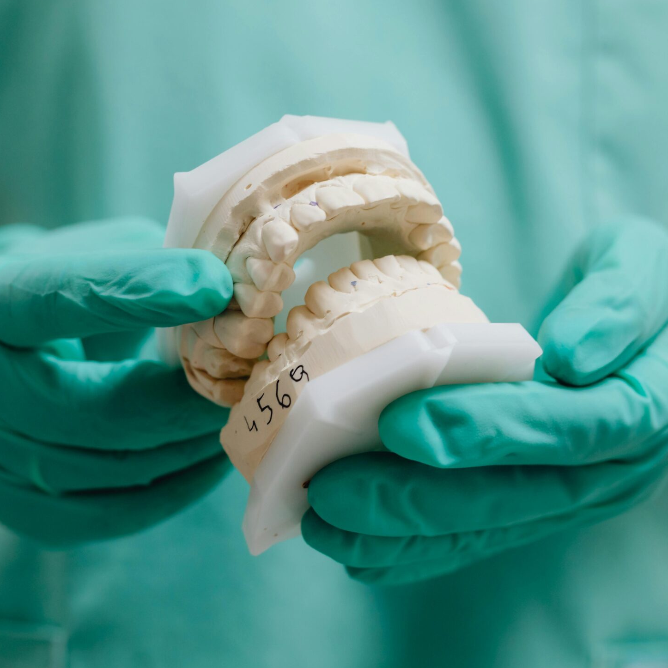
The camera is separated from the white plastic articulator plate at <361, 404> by 268 mm.
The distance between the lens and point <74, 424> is 321 mm.
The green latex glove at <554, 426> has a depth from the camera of 283 mm.
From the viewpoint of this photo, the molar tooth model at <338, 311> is 280 mm away.
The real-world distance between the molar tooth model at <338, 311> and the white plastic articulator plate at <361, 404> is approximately 25 mm.
